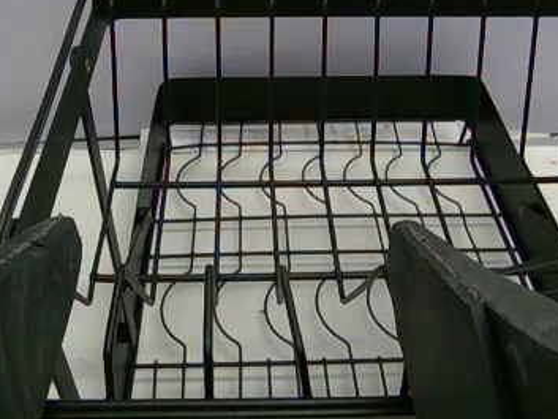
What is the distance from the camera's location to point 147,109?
563 mm

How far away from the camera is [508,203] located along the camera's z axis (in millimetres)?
494

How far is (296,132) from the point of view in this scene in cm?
56.4

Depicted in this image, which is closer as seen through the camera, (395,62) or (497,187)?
(497,187)

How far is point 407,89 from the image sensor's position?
1.842 ft

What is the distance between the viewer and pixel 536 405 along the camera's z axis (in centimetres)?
7.3

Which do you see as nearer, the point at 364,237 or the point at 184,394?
the point at 184,394

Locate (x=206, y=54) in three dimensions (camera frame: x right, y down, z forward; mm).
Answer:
(-63, -134, 526)

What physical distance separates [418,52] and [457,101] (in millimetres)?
60

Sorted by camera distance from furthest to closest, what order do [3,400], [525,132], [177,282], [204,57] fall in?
[525,132] > [204,57] > [177,282] > [3,400]

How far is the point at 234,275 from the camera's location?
451 millimetres

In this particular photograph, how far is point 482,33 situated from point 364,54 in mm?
101

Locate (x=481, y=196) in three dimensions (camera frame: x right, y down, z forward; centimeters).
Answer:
(16.7, -1.1, 52.1)

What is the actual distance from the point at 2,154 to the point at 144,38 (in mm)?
165

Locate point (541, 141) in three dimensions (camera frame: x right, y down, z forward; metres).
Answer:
(0.249, -0.065, 0.595)

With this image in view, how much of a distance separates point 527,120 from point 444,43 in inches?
4.34

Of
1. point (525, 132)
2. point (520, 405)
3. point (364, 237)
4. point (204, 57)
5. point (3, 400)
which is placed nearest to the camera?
point (520, 405)

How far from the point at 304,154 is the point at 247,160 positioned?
5.1 centimetres

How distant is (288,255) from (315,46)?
187mm

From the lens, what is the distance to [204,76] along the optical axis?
0.542 metres

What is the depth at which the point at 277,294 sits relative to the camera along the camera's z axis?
1.451ft

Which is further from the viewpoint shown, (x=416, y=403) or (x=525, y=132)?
(x=525, y=132)

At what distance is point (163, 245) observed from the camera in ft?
1.537
